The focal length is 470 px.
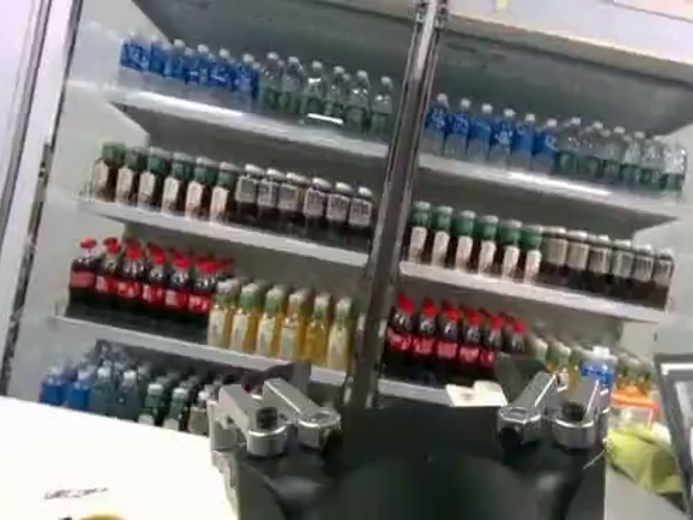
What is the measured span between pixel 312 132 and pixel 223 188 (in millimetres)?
322

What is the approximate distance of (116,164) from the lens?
1496 millimetres

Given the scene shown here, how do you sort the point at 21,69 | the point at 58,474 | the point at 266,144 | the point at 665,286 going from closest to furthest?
the point at 58,474 → the point at 665,286 → the point at 266,144 → the point at 21,69

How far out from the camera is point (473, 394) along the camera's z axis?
110.6cm

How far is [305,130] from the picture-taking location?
146.5 centimetres

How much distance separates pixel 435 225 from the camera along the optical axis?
1.44 m

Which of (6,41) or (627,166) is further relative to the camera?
(6,41)

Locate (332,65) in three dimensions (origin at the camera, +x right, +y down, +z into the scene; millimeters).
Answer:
(-41, -612, 1498)

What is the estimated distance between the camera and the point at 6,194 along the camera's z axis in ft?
6.92

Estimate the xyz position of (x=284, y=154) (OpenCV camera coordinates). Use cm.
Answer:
(-21.7, -37.5, 171.0)

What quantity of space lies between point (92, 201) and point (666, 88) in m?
1.78

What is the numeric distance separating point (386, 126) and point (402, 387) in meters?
0.81

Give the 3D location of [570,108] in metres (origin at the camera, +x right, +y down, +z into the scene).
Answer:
(0.774, -0.523, 1.544)

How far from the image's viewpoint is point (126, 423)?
2.193ft

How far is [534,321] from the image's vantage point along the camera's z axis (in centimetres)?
166.2

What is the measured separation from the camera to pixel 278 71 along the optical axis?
4.924ft

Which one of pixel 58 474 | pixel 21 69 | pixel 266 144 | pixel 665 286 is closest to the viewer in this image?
pixel 58 474

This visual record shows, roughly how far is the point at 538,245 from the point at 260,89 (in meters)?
0.99

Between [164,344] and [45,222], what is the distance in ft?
1.57

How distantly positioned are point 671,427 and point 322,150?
1.25 metres

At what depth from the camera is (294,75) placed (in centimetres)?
149.8

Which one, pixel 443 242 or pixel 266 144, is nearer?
pixel 443 242

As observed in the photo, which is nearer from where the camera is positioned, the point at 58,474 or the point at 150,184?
the point at 58,474
